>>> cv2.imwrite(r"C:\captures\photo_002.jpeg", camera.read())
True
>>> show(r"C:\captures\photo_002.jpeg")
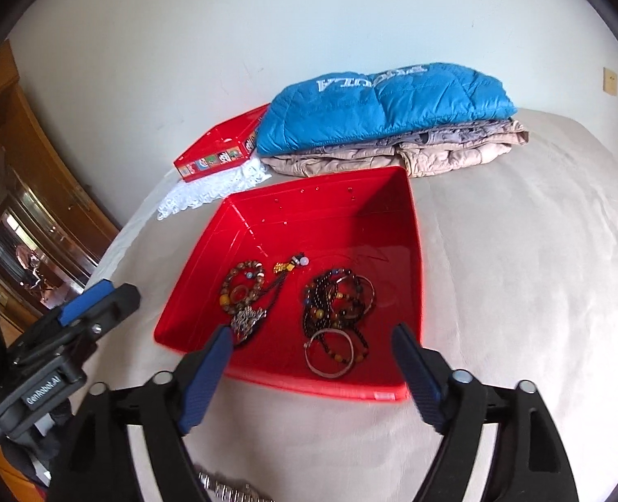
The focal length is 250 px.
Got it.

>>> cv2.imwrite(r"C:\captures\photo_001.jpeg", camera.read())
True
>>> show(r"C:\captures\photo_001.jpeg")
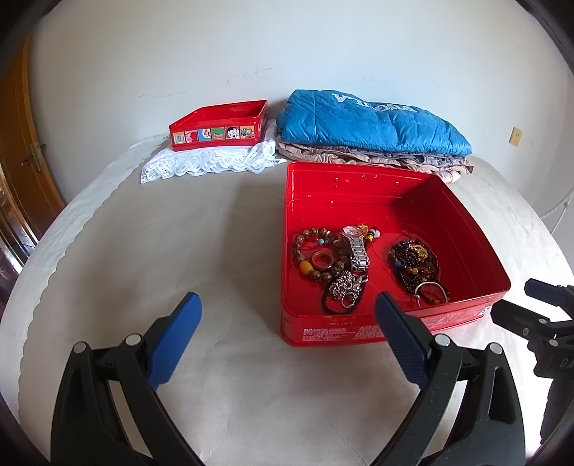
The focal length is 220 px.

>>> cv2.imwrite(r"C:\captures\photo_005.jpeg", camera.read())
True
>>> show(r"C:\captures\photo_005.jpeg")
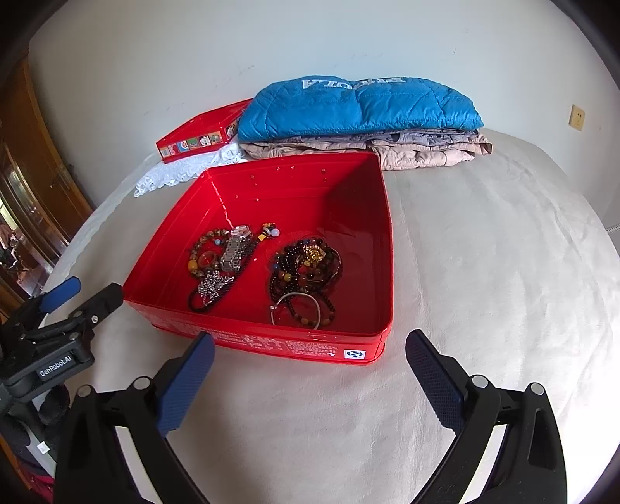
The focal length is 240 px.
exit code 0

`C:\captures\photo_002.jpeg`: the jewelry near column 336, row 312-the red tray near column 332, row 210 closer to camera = jewelry
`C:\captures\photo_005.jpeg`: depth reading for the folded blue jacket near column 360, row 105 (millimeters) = 340
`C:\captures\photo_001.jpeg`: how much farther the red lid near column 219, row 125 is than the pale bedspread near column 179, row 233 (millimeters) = 144
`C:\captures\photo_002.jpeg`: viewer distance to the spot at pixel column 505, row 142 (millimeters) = 287
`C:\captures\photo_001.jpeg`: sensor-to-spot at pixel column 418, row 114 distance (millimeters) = 408
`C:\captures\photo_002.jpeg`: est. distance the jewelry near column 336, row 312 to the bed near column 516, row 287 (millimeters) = 189
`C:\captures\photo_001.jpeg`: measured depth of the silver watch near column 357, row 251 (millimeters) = 240
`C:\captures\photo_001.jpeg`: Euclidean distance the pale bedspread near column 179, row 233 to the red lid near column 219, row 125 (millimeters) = 282
